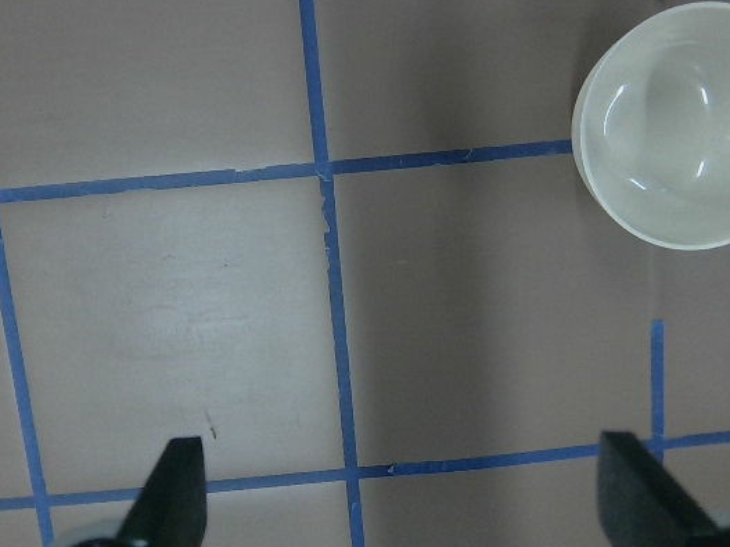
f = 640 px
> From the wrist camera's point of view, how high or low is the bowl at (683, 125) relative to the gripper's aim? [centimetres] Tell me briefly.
Go 8.9 centimeters up.
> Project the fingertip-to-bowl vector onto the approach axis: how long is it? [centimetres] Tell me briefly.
Estimated 31.4 centimeters.
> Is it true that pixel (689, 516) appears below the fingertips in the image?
Yes.
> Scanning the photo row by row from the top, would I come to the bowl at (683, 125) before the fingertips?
Yes.
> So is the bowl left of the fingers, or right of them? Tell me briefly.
Right, I think.
